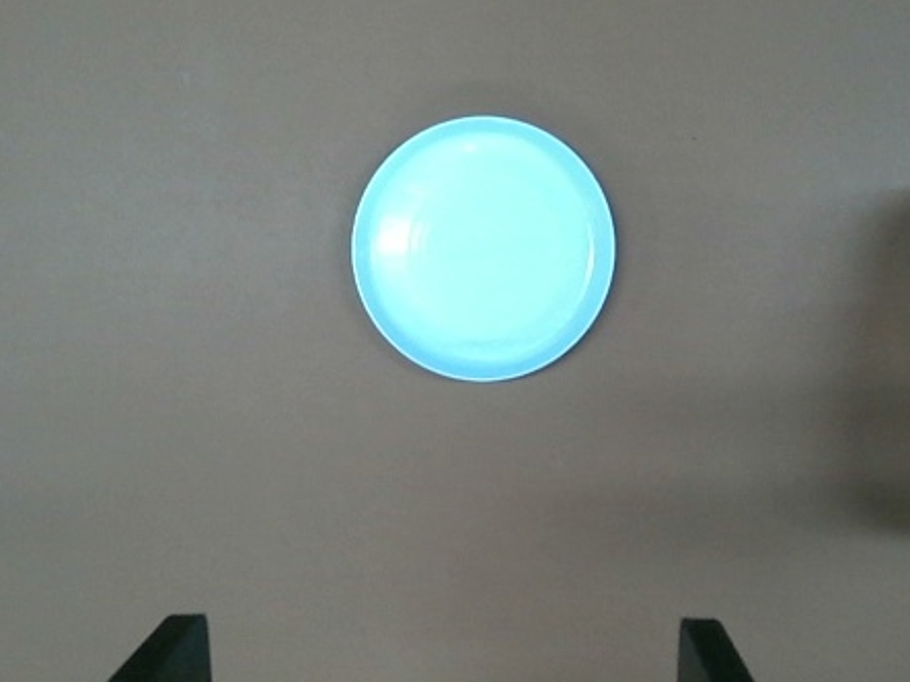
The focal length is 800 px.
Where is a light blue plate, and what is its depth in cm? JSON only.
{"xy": [483, 229], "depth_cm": 57.5}
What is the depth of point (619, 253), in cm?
57.9
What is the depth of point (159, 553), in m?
0.606
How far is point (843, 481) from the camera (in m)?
0.591
